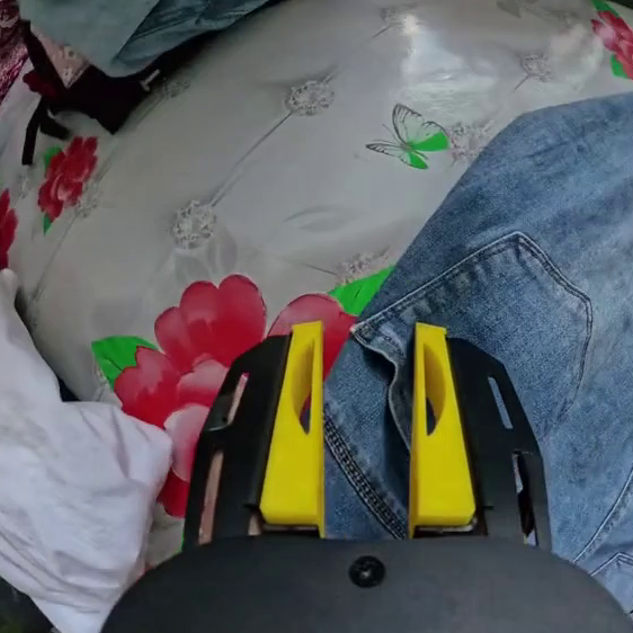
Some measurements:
### bed visible? (yes/no)
Yes.

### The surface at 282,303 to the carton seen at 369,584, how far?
No carton visible.

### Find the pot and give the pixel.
Not found.

